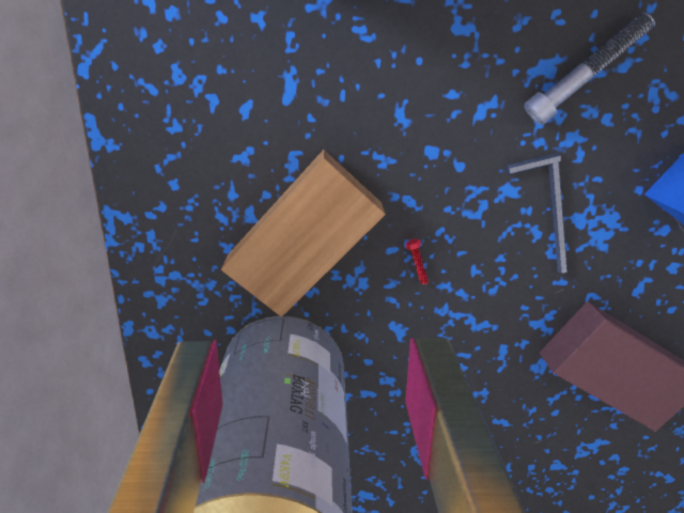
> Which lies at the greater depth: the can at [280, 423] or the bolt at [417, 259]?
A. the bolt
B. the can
A
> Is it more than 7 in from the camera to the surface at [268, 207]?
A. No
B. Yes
B
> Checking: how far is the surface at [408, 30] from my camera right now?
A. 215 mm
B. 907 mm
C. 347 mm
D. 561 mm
A
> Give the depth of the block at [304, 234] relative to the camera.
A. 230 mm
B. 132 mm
A
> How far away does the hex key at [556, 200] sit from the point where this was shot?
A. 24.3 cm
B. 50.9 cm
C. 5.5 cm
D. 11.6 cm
A
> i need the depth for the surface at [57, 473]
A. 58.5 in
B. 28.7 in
B
